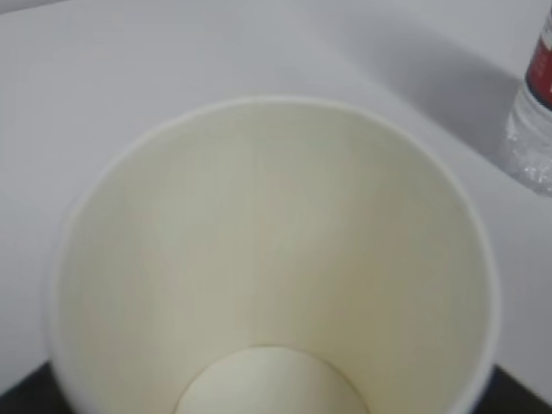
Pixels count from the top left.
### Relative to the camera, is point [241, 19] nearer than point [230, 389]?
Nope

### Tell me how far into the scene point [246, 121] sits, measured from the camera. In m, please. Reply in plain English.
Maybe 0.106 m.

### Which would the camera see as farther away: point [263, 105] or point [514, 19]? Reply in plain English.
That would be point [514, 19].

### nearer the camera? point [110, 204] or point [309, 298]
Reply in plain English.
Point [110, 204] sits closer.

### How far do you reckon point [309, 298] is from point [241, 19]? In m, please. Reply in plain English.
That's roughly 0.232 m.

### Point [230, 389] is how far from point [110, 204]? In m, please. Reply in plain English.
Estimated: 0.077 m.

